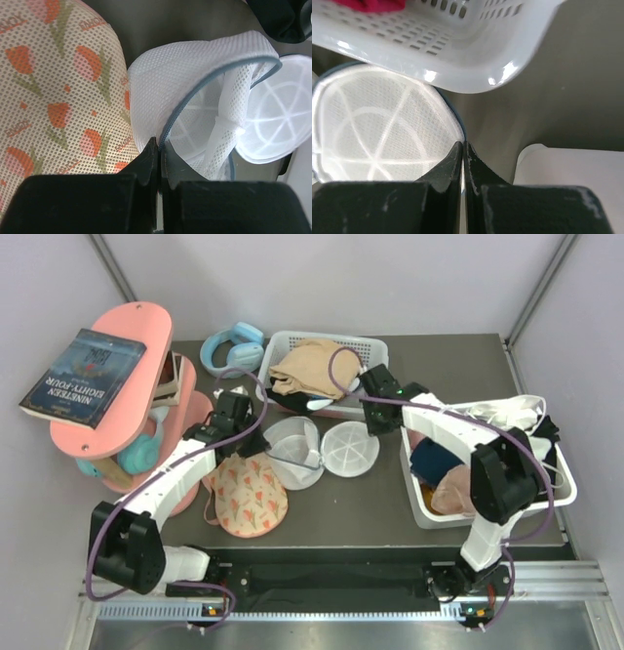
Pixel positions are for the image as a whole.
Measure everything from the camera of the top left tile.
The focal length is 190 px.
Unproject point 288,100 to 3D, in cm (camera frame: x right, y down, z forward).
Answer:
(17.8, -2.3, 25.9)

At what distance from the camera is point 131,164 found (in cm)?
9.2

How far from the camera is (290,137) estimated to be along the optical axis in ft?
0.918

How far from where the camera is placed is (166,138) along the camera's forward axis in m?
0.129

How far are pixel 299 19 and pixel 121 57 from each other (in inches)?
5.68

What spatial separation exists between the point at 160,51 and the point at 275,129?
0.666ft

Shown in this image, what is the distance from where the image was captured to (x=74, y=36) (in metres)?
0.154

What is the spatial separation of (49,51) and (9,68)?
32 millimetres

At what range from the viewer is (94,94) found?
169mm

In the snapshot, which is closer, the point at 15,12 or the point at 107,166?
the point at 15,12

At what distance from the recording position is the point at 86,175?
3.5cm

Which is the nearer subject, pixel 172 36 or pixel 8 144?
pixel 8 144

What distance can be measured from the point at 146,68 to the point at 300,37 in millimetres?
128

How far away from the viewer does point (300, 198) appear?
1.226ft

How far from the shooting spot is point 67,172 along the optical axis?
0.176 metres

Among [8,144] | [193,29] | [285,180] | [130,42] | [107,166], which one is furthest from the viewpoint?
[285,180]

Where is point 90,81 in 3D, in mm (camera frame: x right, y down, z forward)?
(-60, -32, 166)
